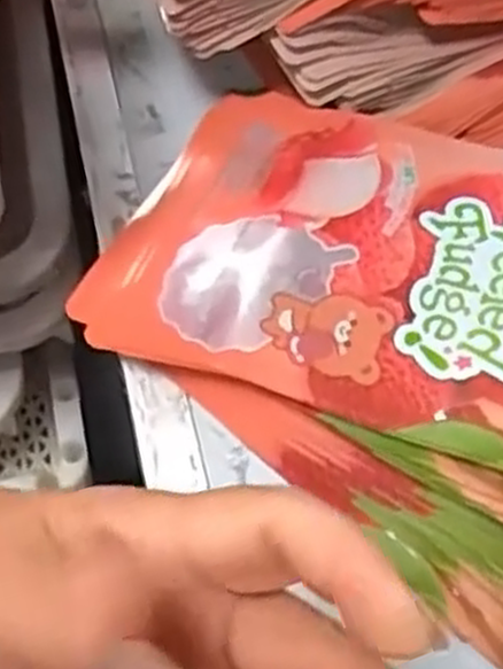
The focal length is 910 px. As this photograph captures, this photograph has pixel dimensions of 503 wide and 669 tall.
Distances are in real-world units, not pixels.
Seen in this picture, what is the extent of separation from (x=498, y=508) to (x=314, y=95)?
221 millimetres

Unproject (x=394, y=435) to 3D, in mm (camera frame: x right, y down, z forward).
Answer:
(56, 39, 355)

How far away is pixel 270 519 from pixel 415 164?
0.269 meters

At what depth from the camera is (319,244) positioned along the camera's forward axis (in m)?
0.400

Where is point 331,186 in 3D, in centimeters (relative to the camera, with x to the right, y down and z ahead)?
(3.7, -6.8, 41.3)

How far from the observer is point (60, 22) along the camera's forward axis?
0.518 m

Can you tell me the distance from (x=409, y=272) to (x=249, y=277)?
70mm

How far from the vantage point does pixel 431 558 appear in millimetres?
360

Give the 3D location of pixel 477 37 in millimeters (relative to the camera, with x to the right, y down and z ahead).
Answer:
(115, -152, 455)

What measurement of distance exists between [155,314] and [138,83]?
16.8 centimetres

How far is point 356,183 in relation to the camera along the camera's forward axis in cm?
41.5

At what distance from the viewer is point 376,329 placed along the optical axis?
1.250 feet

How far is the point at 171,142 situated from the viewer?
47.0cm

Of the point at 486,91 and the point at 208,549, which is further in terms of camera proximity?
the point at 486,91

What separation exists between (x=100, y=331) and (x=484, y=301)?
167 millimetres

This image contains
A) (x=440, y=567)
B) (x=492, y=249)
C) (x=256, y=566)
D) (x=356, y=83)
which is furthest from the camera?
(x=356, y=83)

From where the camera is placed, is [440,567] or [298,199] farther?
[298,199]

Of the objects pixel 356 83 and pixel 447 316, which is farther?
pixel 356 83

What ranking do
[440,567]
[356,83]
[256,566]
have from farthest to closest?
[356,83]
[440,567]
[256,566]

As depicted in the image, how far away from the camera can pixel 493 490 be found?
0.346 metres

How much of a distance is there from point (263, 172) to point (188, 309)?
8.6 cm

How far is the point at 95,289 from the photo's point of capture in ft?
1.367

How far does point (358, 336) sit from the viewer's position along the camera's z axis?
37.8 cm
